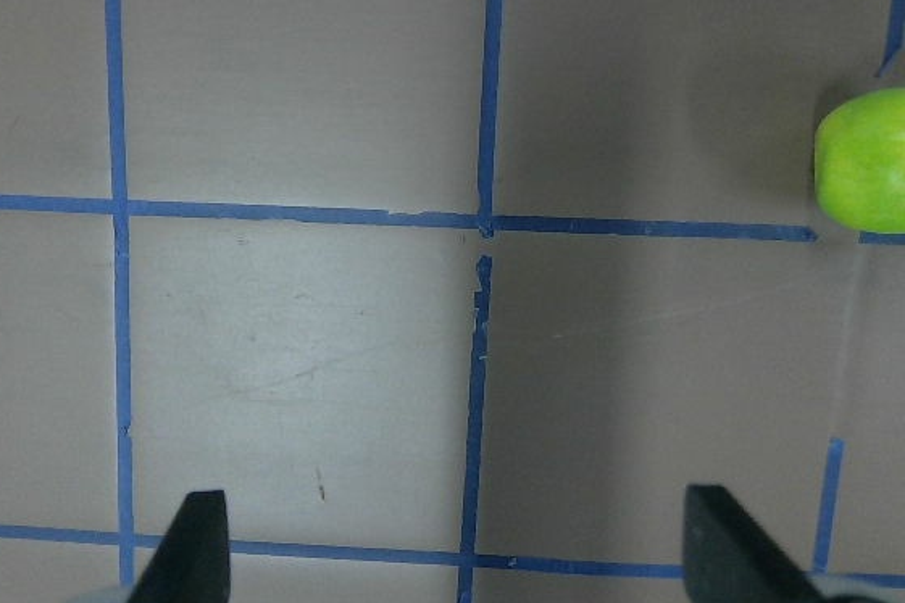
In end-effector coordinates, the vertical delta from the gripper's pointing axis to the green apple is 7.9 cm up.
The along-axis distance from the fingertips to the green apple works out to 26.1 cm.
Measured left/right from the fingertips, the green apple sits 24.2 cm to the right.
